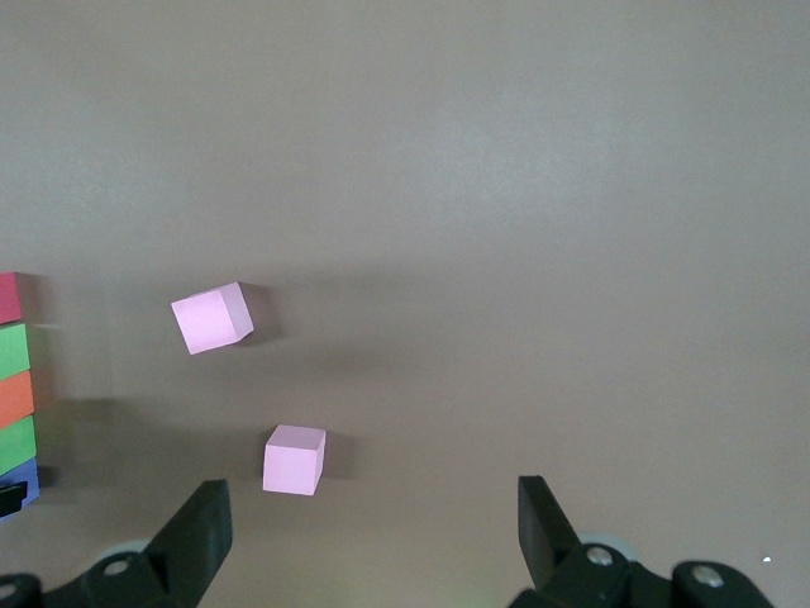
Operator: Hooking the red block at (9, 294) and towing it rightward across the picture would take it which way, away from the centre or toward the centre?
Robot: Toward the centre.
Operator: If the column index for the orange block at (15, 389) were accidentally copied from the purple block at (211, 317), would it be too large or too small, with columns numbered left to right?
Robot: Too large.
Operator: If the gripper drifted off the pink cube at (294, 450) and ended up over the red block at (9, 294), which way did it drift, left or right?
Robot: Left.
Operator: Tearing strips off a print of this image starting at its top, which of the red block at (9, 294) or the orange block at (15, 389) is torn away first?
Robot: The red block.
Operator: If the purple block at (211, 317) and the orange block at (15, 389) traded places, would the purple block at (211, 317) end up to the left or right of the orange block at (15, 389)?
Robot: Left.
